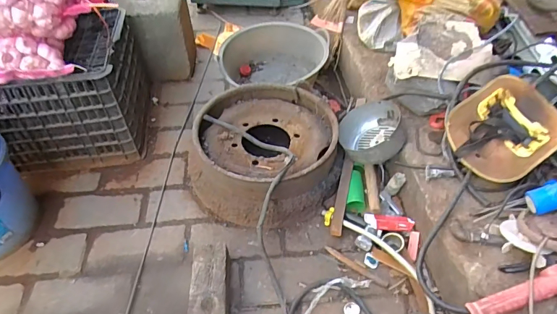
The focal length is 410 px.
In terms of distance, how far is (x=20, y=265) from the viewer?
101.5cm

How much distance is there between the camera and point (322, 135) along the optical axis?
117.2cm

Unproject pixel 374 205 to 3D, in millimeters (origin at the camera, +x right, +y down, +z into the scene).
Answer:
(246, 126, 1045)

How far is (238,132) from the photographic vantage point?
1182 millimetres

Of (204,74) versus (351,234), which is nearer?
(351,234)

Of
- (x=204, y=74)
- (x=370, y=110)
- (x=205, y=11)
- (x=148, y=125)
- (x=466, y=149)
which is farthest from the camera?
(x=205, y=11)

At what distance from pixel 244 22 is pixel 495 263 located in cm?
163.4

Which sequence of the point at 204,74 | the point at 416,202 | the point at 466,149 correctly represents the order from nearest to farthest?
the point at 466,149 → the point at 416,202 → the point at 204,74

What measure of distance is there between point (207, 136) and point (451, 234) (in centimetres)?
67.6

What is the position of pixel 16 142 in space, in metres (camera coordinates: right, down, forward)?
(-0.750, -0.043, 1.166)

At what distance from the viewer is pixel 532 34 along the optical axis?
1.192m

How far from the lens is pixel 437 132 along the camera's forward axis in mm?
1082

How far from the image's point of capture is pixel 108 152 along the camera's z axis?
122.8cm

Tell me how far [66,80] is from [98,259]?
45.8 cm

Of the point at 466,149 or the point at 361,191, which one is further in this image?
the point at 361,191

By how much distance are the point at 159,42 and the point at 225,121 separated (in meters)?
0.459

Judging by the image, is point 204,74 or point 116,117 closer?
point 116,117

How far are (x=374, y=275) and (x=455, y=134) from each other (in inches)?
15.15

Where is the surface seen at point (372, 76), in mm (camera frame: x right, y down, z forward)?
(311, -268, 1350)

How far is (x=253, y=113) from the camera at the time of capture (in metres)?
1.257

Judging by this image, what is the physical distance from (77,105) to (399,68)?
2.900 ft

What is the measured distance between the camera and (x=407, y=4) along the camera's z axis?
1.307 m

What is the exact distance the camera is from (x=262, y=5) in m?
2.003
